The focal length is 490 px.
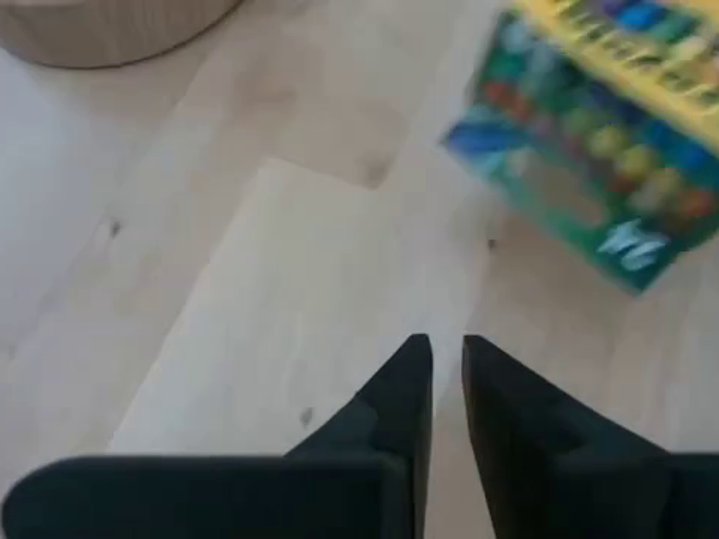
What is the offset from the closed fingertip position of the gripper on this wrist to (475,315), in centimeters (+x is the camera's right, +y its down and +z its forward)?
(1.9, -0.5, 5.3)

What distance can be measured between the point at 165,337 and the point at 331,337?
57 millimetres

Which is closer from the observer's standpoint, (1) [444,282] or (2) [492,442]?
(2) [492,442]

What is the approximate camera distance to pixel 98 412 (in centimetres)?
16.6

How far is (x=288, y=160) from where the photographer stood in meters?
0.19

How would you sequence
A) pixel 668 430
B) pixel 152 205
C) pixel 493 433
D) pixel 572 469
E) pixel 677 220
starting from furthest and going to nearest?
pixel 152 205
pixel 668 430
pixel 677 220
pixel 493 433
pixel 572 469

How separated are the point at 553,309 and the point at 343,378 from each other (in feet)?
0.24

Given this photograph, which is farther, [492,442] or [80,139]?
[80,139]

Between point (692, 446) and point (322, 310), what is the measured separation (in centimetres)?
12.5

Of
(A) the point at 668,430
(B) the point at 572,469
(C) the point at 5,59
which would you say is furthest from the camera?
(C) the point at 5,59

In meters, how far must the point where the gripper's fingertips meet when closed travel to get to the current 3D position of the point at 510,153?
0.06

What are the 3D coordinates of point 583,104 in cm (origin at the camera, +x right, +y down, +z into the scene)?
(5.2, -3.8, 10.8)

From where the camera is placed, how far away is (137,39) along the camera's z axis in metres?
0.20

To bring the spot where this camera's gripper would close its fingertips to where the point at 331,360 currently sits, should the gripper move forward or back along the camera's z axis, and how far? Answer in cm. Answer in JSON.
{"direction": "forward", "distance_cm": 5.4}

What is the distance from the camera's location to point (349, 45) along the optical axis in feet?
0.68

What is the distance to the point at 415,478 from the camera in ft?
0.22

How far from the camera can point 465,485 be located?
0.14 meters

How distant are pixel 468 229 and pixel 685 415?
0.09 m

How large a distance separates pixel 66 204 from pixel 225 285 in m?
0.07

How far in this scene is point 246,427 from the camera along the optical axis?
0.16 m

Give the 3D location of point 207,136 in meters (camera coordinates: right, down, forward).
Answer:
(-0.060, -0.053, 0.199)

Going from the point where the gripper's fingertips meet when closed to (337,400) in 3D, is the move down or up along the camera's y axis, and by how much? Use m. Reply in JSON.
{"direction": "down", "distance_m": 0.022}

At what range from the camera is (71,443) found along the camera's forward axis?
0.537ft

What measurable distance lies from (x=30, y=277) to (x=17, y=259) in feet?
0.03

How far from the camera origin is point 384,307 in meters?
0.17

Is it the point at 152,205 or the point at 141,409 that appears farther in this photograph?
the point at 152,205

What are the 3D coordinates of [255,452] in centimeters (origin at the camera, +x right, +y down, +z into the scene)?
(-3.2, 5.8, 15.5)
